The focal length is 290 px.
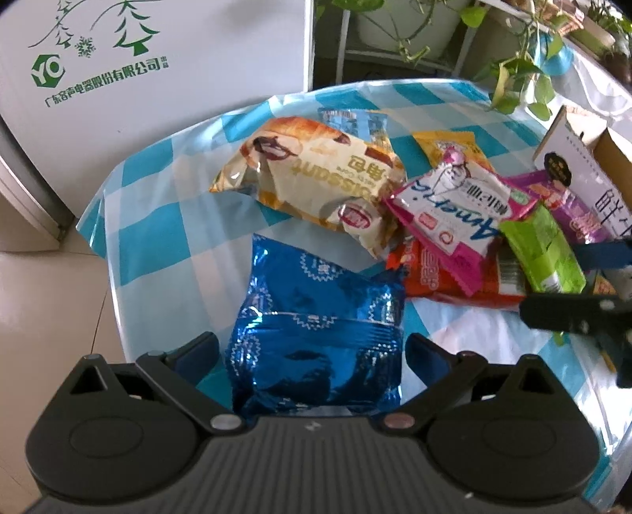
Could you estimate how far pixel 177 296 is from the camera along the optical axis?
0.550 ft

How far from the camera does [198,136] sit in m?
0.252

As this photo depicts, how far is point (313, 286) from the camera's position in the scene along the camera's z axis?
0.395 feet

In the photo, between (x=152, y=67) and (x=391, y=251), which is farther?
(x=152, y=67)

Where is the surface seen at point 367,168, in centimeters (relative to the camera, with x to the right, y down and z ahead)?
(3.2, -5.6, 16.3)

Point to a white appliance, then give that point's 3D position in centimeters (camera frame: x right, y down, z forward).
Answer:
(158, 59), at (-16.9, -22.5, 22.9)

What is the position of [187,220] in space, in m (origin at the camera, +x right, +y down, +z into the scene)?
(-0.091, -0.032, 0.197)

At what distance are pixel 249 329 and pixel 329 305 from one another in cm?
3.3

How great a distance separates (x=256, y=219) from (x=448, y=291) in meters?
0.131

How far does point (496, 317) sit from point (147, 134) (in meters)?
0.433

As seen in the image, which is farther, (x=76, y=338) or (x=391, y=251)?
(x=76, y=338)

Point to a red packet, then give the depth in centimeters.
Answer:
(430, 273), 14.5 centimeters

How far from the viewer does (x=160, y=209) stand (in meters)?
0.203

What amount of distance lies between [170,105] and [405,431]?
1.250 feet

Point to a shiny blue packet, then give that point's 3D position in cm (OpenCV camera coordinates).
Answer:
(316, 336), at (0.1, 2.7, 10.9)

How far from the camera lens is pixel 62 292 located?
1.481 ft

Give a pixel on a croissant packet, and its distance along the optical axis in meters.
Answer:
(312,182), 0.161 meters

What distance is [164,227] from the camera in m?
0.194

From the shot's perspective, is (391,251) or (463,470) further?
(391,251)

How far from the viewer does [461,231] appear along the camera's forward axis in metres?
0.135

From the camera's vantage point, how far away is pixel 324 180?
0.519 feet
